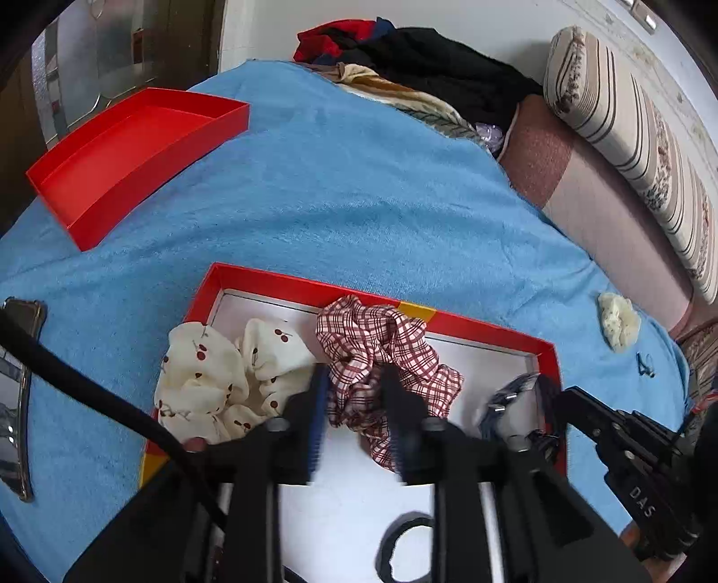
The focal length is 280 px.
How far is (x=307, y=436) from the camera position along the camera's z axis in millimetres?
75

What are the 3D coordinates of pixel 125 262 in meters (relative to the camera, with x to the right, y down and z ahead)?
(-0.167, -0.028, 0.146)

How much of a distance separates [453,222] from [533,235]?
15.0 cm

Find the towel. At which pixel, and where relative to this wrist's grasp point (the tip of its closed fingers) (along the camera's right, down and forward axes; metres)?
(336, 188), offset (-0.018, -0.136, 0.104)

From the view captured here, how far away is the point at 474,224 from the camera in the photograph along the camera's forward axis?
271 mm

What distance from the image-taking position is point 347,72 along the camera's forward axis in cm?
35.3

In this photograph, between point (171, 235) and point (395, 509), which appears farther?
point (171, 235)

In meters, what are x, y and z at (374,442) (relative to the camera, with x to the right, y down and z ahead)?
(0.009, 0.072, 0.128)

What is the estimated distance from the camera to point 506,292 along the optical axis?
0.782 ft

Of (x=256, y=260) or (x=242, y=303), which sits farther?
(x=256, y=260)

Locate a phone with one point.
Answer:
(17, 395)

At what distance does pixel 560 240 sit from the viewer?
1.156ft

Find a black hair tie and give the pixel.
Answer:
[404,551]

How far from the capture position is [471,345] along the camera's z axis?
189mm

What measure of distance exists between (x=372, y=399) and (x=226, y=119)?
0.968 ft

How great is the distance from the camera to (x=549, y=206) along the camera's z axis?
1.292ft

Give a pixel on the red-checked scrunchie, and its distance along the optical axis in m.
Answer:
[385,346], 0.129 m

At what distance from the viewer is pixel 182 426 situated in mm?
73

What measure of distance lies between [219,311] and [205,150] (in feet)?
0.63

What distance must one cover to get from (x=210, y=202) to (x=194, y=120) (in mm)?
184

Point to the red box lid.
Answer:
(129, 157)

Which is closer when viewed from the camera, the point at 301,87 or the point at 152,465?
the point at 152,465

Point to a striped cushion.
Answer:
(637, 134)
